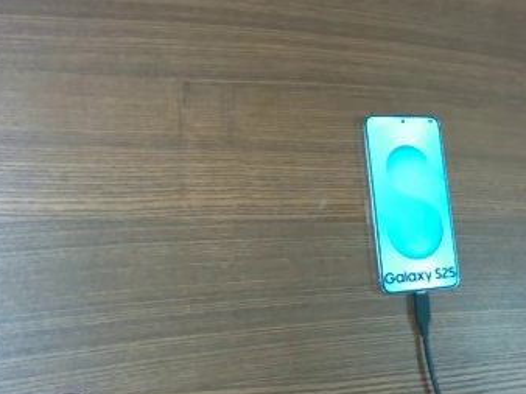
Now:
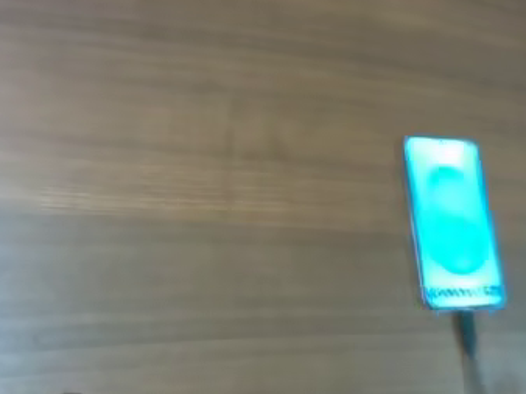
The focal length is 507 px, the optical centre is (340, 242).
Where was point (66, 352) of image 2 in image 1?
[28, 357]
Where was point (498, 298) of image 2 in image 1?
[452, 280]
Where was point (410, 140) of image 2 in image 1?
[370, 120]
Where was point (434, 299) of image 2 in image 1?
[390, 285]
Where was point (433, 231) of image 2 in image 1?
[391, 215]
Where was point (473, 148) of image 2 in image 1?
[436, 125]
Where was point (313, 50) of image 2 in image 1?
[268, 20]
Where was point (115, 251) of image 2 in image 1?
[69, 254]
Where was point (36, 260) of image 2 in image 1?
out of view
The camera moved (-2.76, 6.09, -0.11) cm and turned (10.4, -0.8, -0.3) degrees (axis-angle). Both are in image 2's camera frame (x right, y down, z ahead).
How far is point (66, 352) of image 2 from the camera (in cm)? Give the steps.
Match in image 1: (28, 357)
Lens distortion: small
Without the rotation = (28, 357) rotated by (-10.4, 0.8, 0.3) degrees = (18, 456)
Parallax in y = 456 - 352 = 104 px
Pixels from centre = 456 - 242 = 214 px
Depth = (focal length * move down - pixels from centre * move ahead) / parallax = (507 * 6.09 - 214 * (-0.11)) / 104 = (3087.63 - (-23.54)) / 104 = 3111.17 / 104 = 29.9 cm
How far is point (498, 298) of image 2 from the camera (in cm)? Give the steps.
Match in image 1: (452, 280)
Lens distortion: small
Without the rotation = (452, 280) rotated by (-10.4, 0.8, 0.3) degrees = (463, 376)
Parallax in y = 376 - 298 = 78 px
Pixels from centre = 376 - 242 = 134 px
Depth = (focal length * move down - pixels from centre * move ahead) / parallax = (507 * 6.09 - 134 * (-0.11)) / 78 = (3087.63 - (-14.74)) / 78 = 3102.37 / 78 = 39.8 cm
